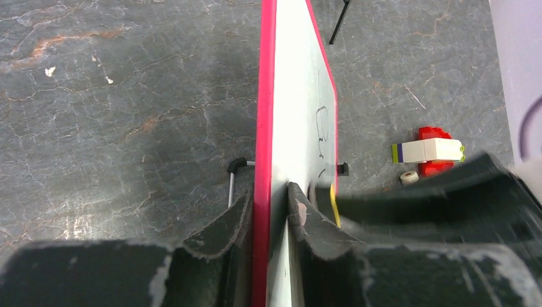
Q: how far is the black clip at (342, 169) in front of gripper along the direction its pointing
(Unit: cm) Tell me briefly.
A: 14.3 centimeters along the approach axis.
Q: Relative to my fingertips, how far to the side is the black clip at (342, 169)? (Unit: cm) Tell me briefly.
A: Roughly 9.5 centimeters to the right.
